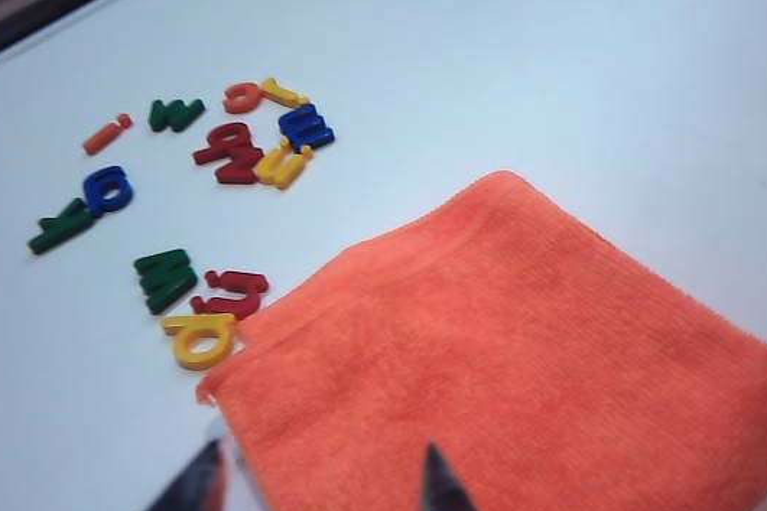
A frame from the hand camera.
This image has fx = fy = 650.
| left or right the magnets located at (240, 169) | Left |
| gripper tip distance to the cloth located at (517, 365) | 133 millimetres |
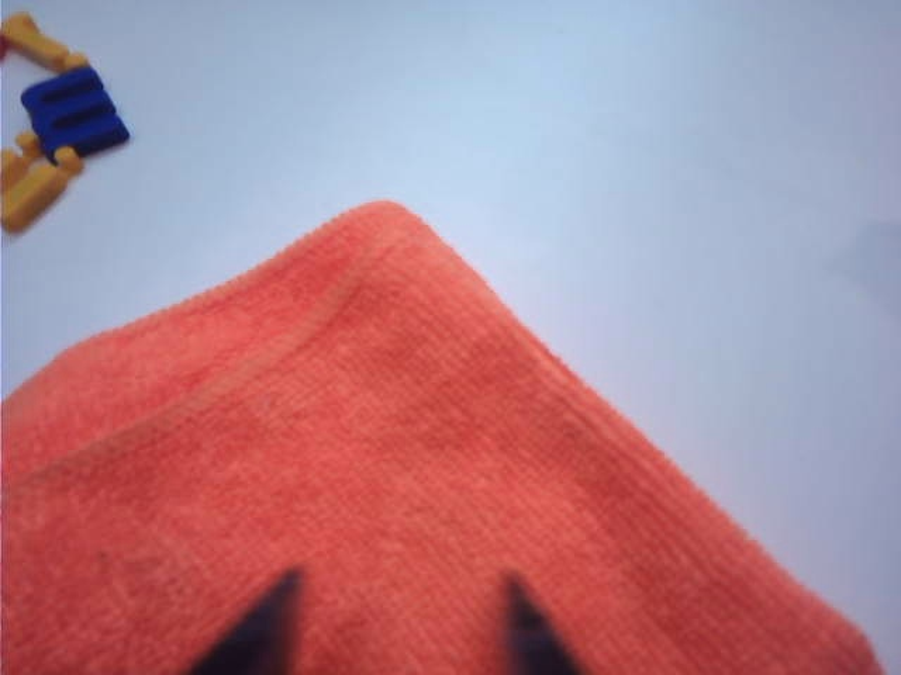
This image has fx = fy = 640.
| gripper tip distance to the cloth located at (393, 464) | 44 millimetres |
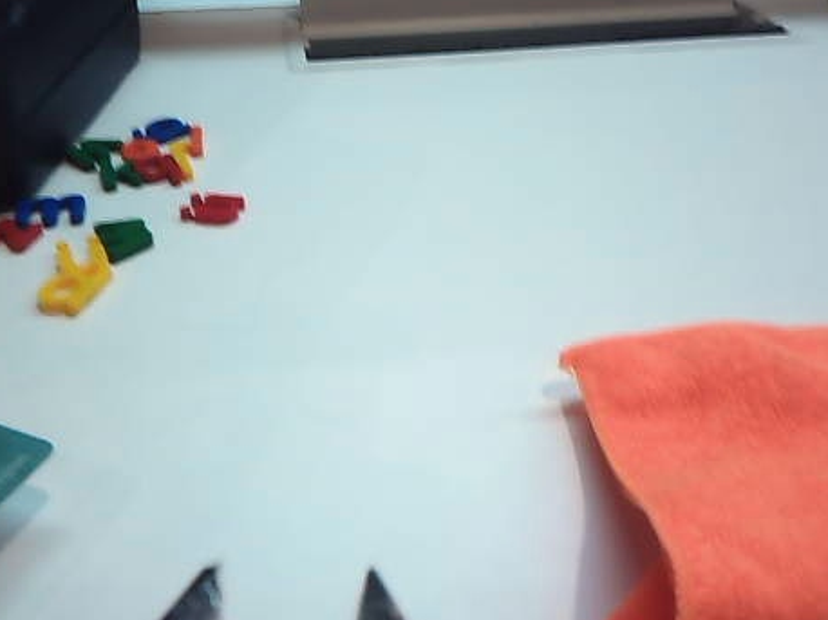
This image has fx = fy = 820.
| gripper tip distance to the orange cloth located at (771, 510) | 158 millimetres |
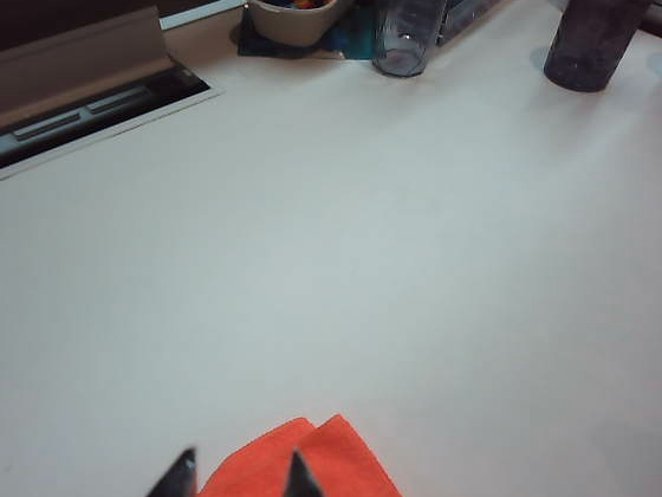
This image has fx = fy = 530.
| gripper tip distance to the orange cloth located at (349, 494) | 217 millimetres |
